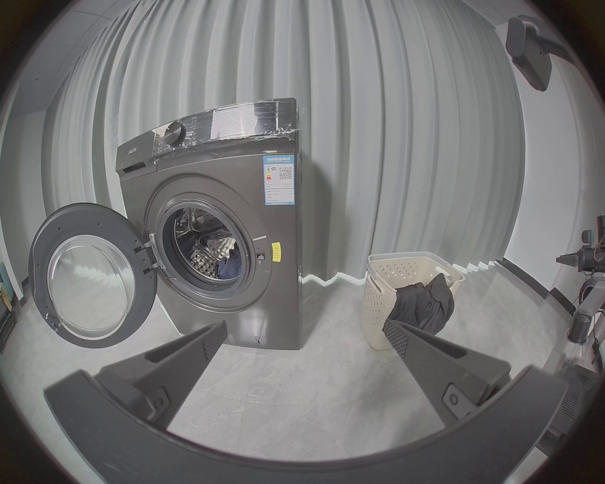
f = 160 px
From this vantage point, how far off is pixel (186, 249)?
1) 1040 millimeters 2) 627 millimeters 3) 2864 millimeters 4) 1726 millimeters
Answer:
2) 627 millimeters
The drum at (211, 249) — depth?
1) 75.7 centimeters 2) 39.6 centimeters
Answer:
1) 75.7 centimeters
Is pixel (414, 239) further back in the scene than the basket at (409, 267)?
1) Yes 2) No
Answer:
1) Yes
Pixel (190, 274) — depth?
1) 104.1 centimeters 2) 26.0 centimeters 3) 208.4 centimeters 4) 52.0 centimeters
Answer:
4) 52.0 centimeters
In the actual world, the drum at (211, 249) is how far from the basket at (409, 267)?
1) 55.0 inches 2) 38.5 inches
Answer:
2) 38.5 inches
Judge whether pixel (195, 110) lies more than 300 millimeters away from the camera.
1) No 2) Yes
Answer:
2) Yes
